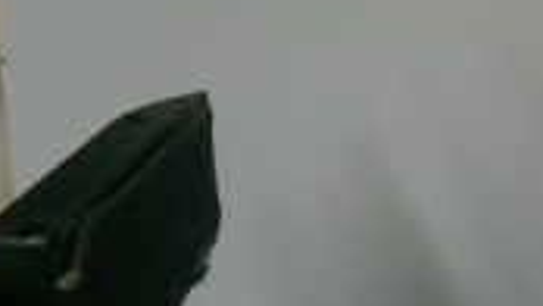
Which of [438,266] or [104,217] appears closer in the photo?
[104,217]

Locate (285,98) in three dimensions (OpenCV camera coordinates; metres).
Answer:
(0.005, -0.016, 0.204)

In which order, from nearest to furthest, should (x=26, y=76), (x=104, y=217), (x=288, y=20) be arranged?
(x=104, y=217)
(x=288, y=20)
(x=26, y=76)

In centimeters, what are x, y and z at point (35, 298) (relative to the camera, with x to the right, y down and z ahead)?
(-2.1, 1.3, 6.9)

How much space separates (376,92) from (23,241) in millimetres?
140

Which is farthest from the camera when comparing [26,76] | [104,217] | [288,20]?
[26,76]

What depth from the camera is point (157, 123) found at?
0.289ft

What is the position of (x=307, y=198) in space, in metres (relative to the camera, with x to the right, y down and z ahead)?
(0.010, 0.012, 0.185)

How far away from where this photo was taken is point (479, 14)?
19.8 cm

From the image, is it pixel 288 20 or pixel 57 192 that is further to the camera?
pixel 288 20

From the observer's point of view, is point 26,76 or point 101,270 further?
point 26,76

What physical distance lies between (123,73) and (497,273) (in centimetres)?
13.4

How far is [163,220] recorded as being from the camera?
0.274 feet

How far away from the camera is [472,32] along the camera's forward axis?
19.5 cm

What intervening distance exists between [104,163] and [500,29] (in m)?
0.146

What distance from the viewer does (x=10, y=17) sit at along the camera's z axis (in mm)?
261

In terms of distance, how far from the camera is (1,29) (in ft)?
0.849

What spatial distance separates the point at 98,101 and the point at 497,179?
12.6cm

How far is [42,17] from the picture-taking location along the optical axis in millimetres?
256

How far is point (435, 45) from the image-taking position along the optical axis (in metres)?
0.197

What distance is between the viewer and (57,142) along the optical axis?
223 millimetres

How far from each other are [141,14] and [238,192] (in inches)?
3.28
